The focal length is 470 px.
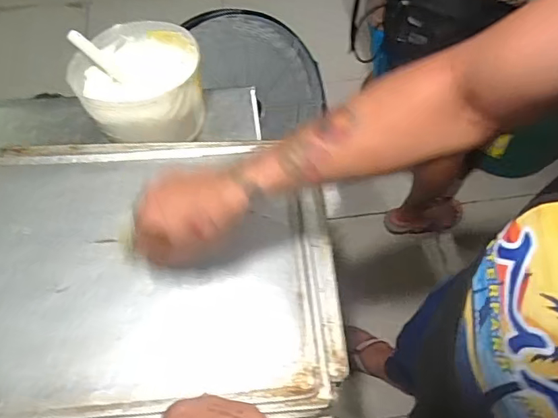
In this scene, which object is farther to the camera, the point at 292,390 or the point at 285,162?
the point at 292,390

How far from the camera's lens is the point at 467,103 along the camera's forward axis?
391 millimetres

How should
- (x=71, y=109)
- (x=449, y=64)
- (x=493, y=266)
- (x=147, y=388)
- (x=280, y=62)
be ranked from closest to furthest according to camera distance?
(x=493, y=266) → (x=449, y=64) → (x=147, y=388) → (x=71, y=109) → (x=280, y=62)

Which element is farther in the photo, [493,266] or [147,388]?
[147,388]

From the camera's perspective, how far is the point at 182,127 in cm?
72.1

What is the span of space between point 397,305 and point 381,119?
1.123 metres

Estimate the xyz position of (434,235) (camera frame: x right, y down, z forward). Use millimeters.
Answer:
(490, 81, 1528)

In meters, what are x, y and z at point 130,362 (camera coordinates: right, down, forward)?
(-0.166, 0.169, 0.542)

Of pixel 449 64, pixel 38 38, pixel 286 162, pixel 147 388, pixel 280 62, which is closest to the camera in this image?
pixel 449 64

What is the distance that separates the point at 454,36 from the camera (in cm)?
79.6

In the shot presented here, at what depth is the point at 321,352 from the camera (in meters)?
0.559

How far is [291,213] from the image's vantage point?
0.628 metres

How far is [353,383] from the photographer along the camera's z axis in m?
1.353

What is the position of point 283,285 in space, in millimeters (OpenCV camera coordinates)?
(5, 91, 582)

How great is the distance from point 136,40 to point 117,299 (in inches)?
14.92

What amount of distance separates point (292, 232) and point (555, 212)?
36.7 cm

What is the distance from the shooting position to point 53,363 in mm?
536

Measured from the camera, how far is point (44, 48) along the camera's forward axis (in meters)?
2.088

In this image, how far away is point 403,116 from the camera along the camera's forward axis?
1.311ft

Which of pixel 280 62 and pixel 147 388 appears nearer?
pixel 147 388

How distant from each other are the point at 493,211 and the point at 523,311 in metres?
1.379

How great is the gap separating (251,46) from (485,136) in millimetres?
1105
